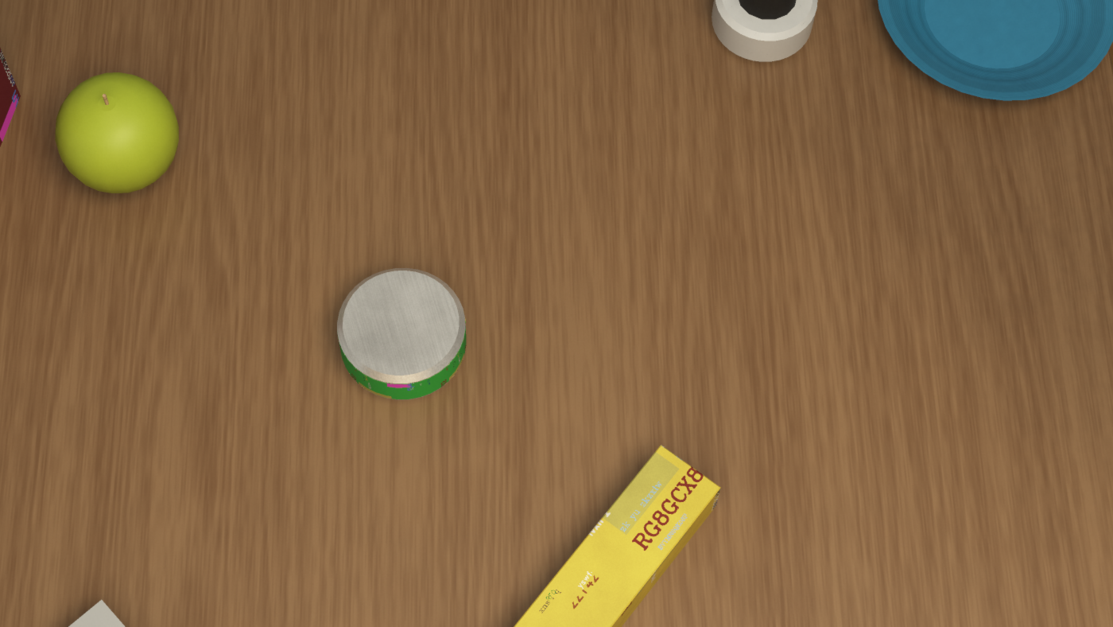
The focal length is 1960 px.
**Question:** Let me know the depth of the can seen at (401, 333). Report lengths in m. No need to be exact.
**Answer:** Roughly 1.3 meters.

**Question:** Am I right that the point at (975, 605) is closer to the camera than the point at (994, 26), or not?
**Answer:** Yes

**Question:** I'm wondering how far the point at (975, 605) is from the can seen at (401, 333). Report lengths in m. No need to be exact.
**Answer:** 0.4 meters or so.

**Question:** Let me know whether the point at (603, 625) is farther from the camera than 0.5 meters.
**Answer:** Yes

